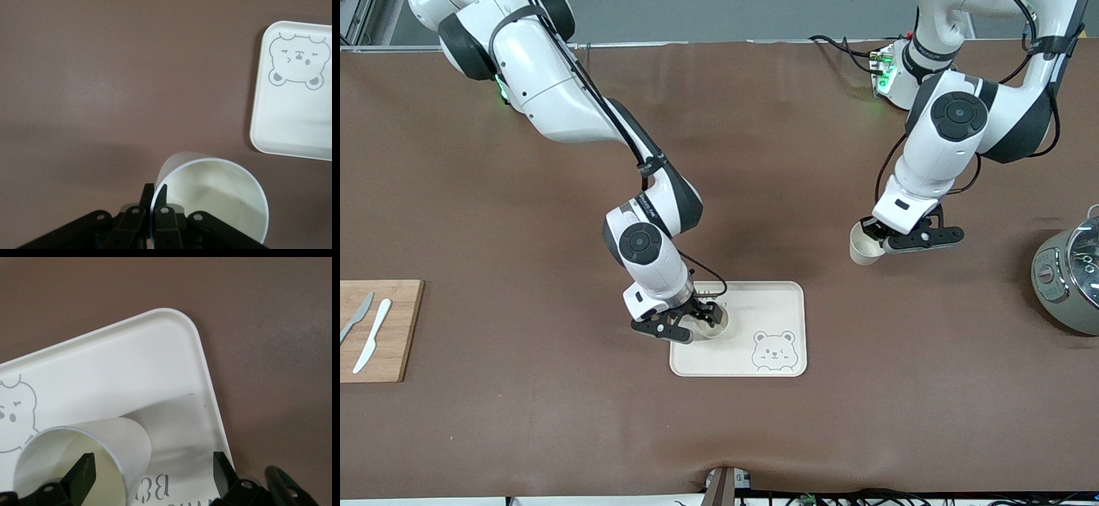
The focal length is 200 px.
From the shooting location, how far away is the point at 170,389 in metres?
0.19

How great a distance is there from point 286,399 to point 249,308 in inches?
3.32

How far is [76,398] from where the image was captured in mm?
207

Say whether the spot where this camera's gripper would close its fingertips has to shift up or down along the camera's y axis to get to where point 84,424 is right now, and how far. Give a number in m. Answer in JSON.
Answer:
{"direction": "up", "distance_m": 0.030}

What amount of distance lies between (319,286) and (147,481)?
8.98 inches

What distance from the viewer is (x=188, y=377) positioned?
0.18 meters

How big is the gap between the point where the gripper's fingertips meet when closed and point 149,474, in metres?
0.04

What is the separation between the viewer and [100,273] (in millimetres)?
201

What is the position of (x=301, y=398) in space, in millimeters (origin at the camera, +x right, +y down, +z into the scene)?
(113, 14, 167)

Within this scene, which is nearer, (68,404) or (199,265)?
(199,265)

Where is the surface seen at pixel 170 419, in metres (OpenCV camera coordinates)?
(0.003, 0.034, 0.187)

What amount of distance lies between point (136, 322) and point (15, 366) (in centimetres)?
14.5

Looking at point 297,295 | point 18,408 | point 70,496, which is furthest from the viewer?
point 18,408

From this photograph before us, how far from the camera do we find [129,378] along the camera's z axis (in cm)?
19.4

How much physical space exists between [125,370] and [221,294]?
0.11 metres

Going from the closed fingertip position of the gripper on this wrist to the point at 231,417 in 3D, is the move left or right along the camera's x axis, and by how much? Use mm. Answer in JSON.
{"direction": "right", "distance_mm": 68}

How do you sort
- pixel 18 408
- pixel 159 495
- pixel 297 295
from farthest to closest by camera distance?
pixel 18 408 > pixel 159 495 > pixel 297 295

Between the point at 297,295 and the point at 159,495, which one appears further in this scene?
the point at 159,495

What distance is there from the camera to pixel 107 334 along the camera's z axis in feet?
0.64

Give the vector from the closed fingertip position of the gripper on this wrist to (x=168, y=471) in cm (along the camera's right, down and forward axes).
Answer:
(1.2, 2.4, 2.5)

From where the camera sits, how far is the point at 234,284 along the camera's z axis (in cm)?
17.6

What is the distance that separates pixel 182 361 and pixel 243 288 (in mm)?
82

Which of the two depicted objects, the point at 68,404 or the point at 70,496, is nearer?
the point at 70,496

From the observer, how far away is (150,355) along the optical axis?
190mm

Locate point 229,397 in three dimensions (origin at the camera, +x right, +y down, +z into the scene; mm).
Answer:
(56, 14, 178)

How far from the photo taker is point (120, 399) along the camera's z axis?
0.20 metres

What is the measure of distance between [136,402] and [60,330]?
11.4cm
